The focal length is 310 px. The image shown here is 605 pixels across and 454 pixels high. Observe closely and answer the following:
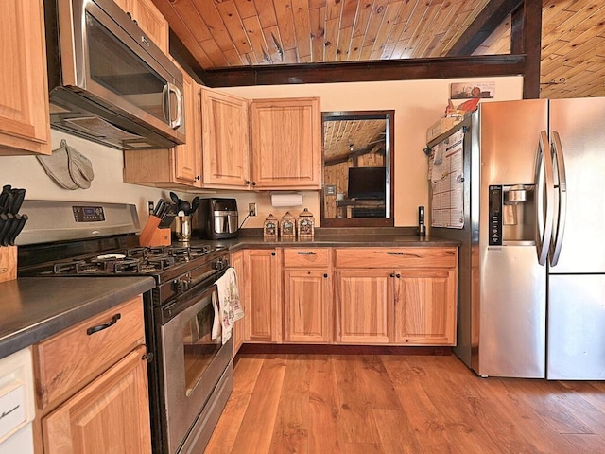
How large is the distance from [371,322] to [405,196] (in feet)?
3.97

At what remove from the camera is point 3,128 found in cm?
83

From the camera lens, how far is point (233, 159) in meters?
2.47

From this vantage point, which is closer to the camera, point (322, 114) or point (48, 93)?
point (48, 93)

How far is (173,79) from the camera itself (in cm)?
160

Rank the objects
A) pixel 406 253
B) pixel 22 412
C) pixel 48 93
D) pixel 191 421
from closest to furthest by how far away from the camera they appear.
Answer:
pixel 22 412
pixel 48 93
pixel 191 421
pixel 406 253

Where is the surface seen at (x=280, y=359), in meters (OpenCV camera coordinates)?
(-0.17, 1.00, 2.32)

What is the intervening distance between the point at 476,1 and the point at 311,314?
290cm

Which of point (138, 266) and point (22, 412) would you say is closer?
point (22, 412)

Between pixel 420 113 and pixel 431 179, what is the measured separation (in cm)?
63

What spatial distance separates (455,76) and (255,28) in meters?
1.80

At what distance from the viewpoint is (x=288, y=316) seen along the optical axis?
2.36 metres

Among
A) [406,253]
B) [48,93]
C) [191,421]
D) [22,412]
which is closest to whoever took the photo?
[22,412]

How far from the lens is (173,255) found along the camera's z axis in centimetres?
146

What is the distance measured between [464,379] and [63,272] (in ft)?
7.52

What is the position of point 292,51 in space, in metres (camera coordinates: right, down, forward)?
(-0.09, -1.63, 2.87)

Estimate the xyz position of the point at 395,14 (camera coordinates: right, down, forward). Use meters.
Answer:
(0.77, -1.76, 2.55)

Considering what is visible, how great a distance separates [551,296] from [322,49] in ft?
8.93

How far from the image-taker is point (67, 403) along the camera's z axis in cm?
72

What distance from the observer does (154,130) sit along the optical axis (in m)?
1.51

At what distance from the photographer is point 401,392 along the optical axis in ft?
6.19

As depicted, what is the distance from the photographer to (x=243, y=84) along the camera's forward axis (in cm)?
289
